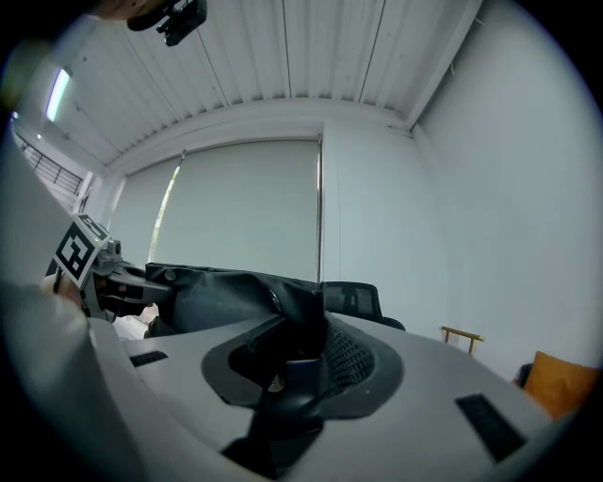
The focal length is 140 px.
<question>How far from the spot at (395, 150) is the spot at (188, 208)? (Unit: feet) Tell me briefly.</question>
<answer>Looks like 8.1 feet.</answer>
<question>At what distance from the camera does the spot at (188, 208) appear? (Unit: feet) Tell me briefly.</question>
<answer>About 4.4 feet.</answer>
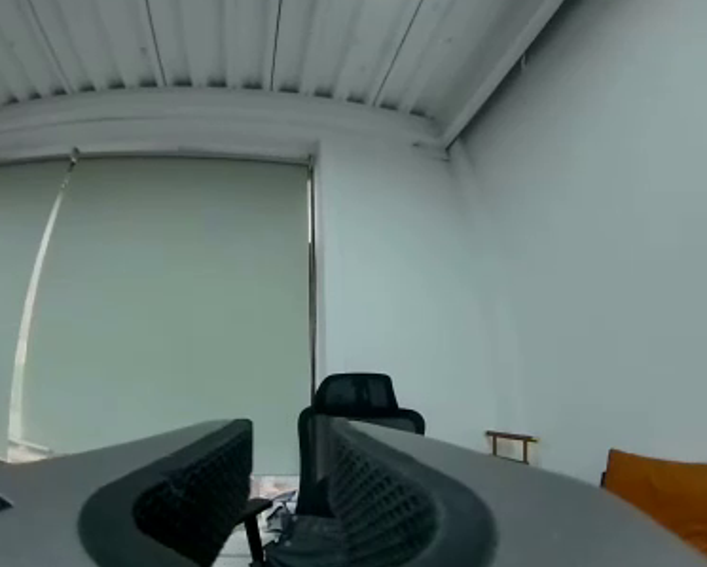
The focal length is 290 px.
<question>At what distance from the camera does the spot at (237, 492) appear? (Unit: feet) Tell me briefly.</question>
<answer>About 0.3 feet.</answer>
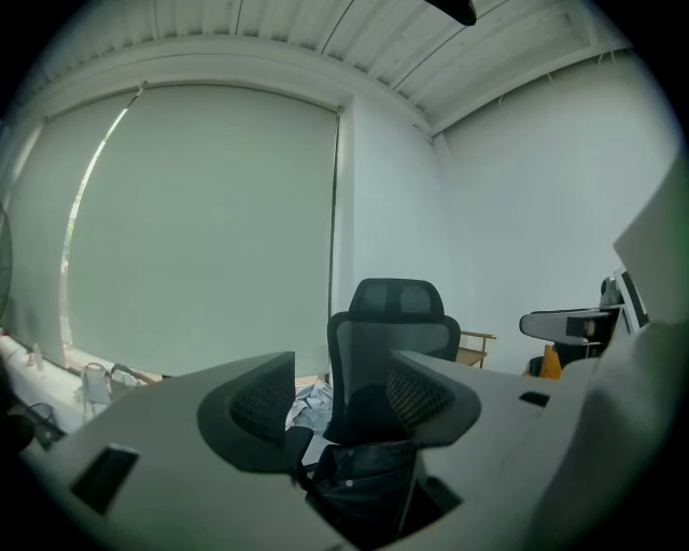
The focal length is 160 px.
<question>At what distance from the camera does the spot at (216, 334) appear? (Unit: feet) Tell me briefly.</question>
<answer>About 2.1 feet.</answer>
